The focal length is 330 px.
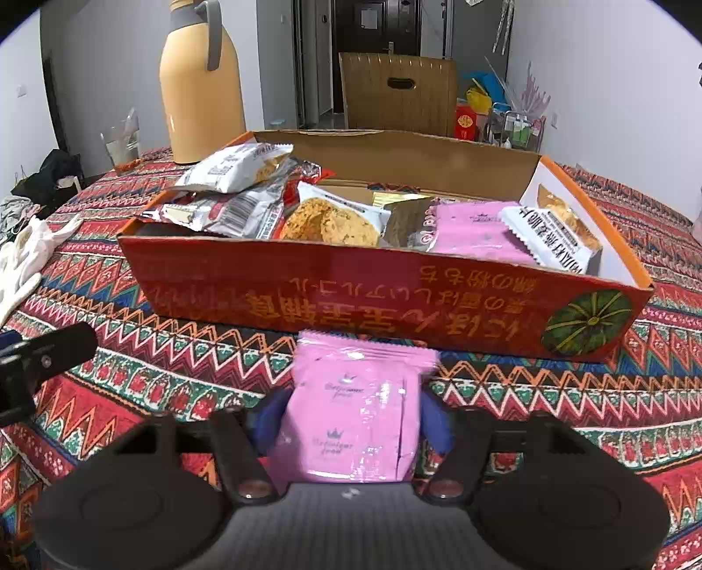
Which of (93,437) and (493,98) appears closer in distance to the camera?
(93,437)

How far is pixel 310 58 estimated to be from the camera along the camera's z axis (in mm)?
2842

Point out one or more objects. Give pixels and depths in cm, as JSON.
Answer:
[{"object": "white packet", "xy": [237, 169], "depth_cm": 17.8}, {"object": "pink snack packet", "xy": [351, 439], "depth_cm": 11.7}, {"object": "red cardboard box", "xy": [351, 285], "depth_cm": 15.9}, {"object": "cookie packet", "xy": [334, 219], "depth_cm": 17.3}]

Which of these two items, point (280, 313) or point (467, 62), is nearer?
point (280, 313)

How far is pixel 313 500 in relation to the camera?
5.4 cm

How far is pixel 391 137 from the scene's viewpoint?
30.2 cm

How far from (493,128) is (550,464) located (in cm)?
214.5

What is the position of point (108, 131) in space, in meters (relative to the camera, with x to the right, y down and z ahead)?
(-0.464, -0.353, 0.414)

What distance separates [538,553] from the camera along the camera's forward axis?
3.4cm

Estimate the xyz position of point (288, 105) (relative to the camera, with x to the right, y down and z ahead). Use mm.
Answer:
(-624, -2081, 2688)

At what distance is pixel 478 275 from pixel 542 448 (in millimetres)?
90

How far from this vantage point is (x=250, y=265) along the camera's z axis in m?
0.158

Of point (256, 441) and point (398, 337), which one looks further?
point (398, 337)

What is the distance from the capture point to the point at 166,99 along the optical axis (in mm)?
383

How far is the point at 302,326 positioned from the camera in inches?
7.54

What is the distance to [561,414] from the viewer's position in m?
0.155

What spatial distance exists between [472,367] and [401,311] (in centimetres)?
5.7

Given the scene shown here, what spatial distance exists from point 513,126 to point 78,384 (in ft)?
6.567
